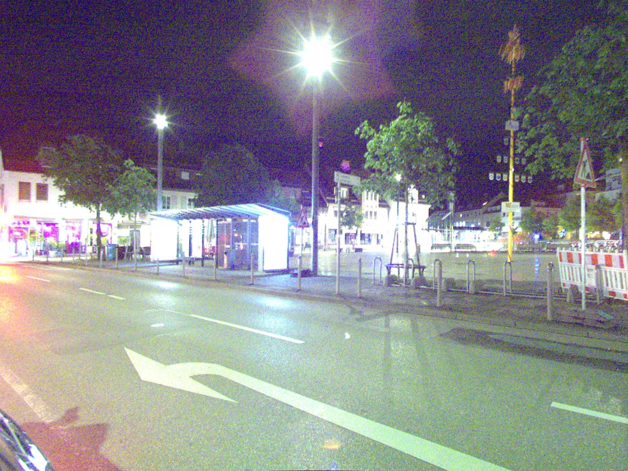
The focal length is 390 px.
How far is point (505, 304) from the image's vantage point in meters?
8.12

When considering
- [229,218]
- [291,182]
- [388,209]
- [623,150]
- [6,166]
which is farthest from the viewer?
[388,209]

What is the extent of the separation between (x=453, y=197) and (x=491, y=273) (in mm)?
4103

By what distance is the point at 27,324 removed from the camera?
6.85 metres

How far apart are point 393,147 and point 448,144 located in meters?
2.05

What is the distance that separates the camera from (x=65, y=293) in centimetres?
1076

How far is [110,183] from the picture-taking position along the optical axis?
91.8 ft

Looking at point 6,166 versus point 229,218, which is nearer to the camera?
point 229,218

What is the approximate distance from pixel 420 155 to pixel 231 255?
899 centimetres

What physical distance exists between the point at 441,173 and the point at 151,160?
36.8 meters

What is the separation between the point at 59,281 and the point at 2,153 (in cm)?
2731

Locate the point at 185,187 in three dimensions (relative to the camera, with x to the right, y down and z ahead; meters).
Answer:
(-13.48, -4.90, 41.52)

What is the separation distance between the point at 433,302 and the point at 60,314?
7.54m

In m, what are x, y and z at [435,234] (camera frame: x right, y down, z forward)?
(14.57, -0.08, 46.43)

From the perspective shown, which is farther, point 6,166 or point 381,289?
point 6,166

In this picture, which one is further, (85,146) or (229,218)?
(85,146)

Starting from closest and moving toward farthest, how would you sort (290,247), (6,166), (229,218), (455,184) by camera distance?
(455,184)
(290,247)
(229,218)
(6,166)

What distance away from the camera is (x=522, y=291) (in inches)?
393

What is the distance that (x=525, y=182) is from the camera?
23.1 meters

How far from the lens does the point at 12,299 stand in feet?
31.5

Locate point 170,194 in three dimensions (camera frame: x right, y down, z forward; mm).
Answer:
(-14790, -4067, 40581)

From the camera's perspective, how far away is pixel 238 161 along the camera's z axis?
3507cm

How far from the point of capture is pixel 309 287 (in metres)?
11.3
